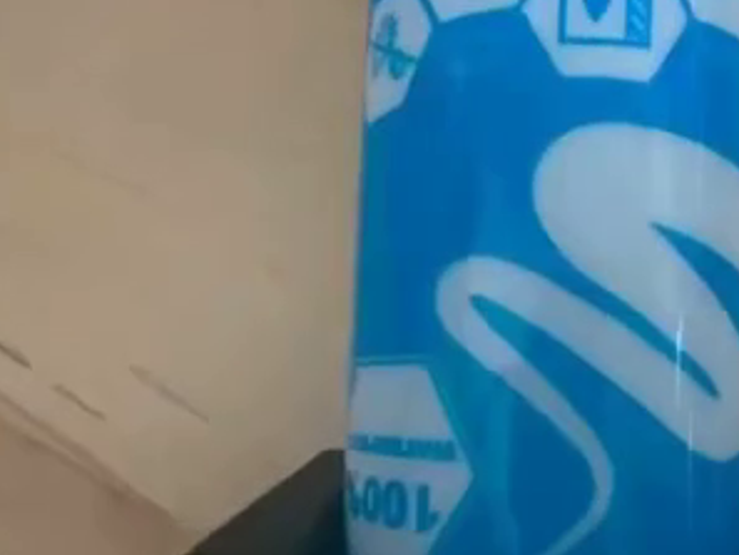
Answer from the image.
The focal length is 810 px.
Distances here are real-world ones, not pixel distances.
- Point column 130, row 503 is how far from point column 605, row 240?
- 8.7 cm
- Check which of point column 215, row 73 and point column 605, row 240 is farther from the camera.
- Point column 215, row 73
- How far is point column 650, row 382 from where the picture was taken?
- 7.3 cm
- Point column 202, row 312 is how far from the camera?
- 12.8 cm
